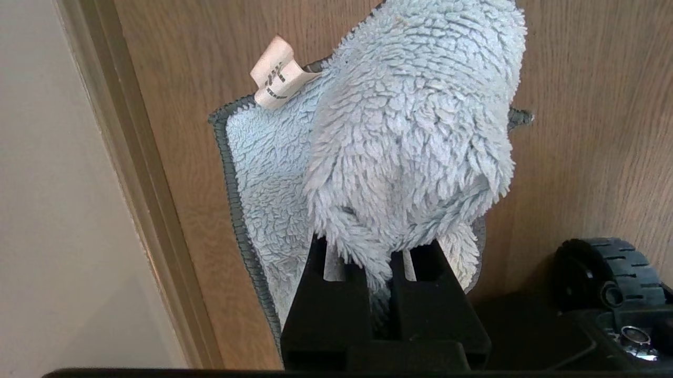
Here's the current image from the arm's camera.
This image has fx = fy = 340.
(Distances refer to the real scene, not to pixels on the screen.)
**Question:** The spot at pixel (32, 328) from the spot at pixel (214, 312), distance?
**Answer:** ~0.291 m

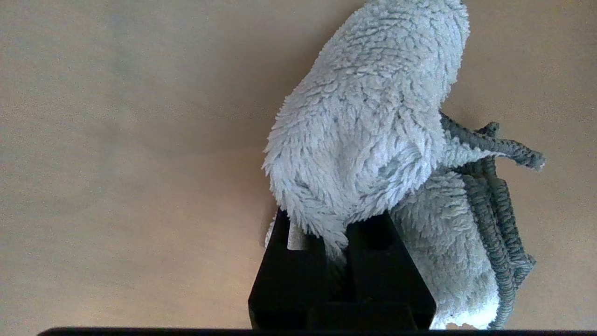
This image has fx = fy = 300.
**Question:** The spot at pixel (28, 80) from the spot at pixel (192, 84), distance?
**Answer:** ~0.063 m

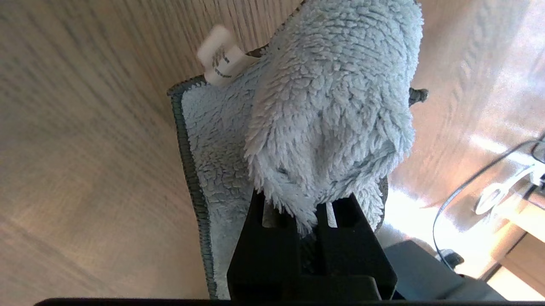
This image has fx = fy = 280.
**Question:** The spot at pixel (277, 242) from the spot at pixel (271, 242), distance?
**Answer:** ~0.002 m

